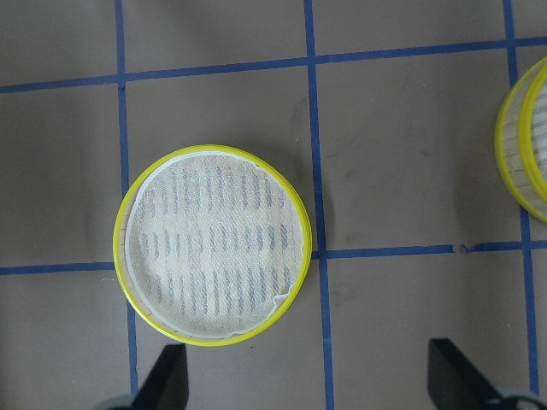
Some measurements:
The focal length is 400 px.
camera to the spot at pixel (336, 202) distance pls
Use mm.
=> 478
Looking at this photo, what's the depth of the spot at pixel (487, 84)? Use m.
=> 0.467
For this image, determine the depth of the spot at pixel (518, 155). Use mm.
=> 417
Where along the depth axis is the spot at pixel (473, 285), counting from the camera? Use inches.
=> 18.3
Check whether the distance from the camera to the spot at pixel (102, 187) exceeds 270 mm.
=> Yep
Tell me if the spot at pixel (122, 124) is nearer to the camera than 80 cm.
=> Yep
